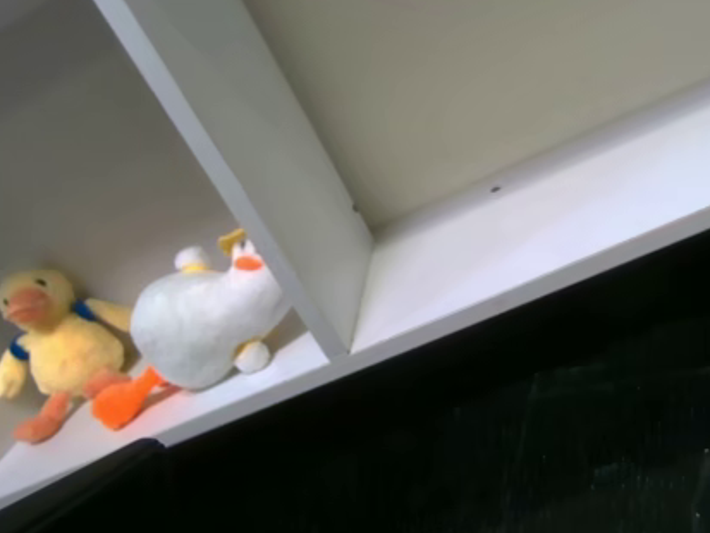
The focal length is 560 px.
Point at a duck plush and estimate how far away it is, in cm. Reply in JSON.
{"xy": [67, 348], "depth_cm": 45.4}
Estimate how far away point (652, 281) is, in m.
0.404
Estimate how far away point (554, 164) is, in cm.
45.8
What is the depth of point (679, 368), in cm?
33.2
